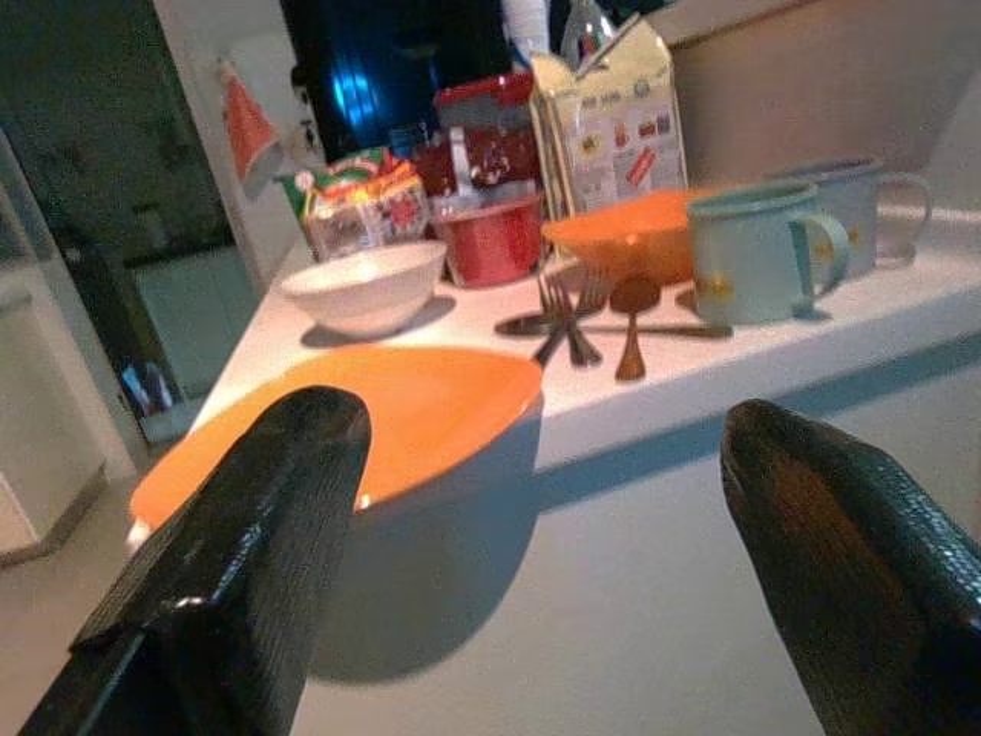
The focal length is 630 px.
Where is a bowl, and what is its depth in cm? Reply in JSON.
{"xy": [376, 299], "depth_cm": 54.5}
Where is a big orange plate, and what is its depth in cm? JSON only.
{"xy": [437, 402], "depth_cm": 39.8}
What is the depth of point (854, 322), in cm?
39.1
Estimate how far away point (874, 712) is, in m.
0.066
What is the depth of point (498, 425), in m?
0.340
